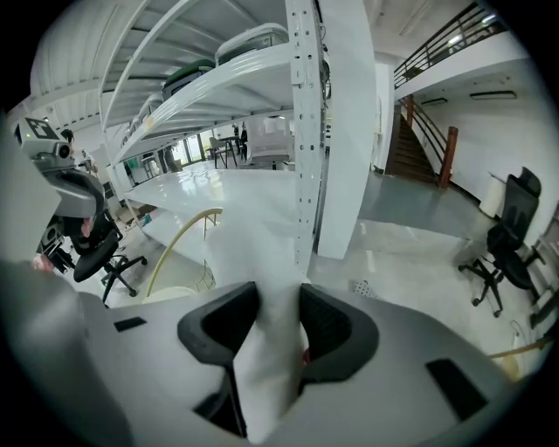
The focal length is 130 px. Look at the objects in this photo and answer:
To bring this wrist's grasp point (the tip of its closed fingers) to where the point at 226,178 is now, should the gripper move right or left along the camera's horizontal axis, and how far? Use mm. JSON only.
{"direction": "left", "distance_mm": 347}

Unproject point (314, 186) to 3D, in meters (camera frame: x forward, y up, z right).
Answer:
(0.283, 0.082, 0.077)

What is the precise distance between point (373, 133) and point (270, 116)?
2.027ft

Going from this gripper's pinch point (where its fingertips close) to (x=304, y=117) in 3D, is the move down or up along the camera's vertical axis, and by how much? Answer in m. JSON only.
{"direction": "up", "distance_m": 0.254}

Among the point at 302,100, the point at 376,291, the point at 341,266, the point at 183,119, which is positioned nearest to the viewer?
the point at 302,100

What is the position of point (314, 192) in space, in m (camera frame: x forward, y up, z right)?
(0.292, 0.071, 0.077)

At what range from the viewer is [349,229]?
31.72 inches

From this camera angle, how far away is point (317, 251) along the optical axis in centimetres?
103.3

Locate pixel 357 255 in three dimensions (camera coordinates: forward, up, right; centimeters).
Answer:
(98.6, -26.3, 64.0)

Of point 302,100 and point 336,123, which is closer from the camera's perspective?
point 302,100

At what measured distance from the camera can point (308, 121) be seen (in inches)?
8.31

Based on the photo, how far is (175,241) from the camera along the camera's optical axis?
338 millimetres

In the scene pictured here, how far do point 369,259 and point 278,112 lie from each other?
1239mm

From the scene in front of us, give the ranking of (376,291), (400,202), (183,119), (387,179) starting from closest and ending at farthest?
(183,119)
(376,291)
(400,202)
(387,179)

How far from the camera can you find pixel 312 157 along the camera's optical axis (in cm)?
25.0

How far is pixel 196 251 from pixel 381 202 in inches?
67.27

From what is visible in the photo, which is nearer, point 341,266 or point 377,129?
point 341,266

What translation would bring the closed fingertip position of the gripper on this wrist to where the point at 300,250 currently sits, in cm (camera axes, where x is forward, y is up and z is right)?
(30.8, -3.2, 7.1)

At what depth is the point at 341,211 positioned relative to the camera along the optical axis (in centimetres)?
76.6

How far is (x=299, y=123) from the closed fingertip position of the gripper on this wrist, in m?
0.274

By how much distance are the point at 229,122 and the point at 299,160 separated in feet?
2.895

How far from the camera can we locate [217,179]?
0.830m

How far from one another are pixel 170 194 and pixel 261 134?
102.7cm

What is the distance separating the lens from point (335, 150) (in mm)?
593

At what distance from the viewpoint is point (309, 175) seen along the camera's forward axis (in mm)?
273

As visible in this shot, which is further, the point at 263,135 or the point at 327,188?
the point at 263,135

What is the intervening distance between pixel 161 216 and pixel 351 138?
2178mm
